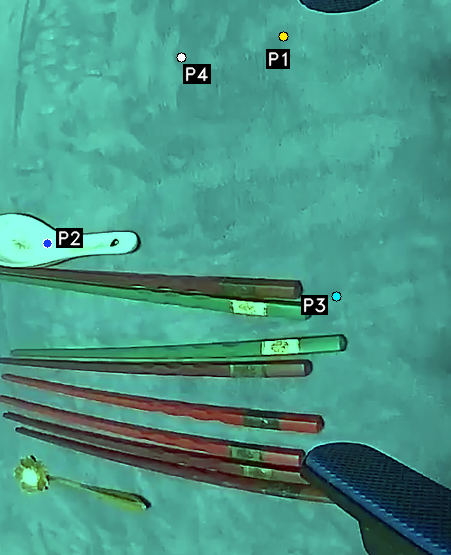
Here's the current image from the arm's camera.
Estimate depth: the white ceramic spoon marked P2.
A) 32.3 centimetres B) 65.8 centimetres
A
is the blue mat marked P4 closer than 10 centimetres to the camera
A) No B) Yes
A
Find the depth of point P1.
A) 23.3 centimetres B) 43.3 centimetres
A
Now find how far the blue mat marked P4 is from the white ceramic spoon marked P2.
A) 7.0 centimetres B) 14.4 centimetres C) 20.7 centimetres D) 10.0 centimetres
B
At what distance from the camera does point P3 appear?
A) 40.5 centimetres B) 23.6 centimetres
B
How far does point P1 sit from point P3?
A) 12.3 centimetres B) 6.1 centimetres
A
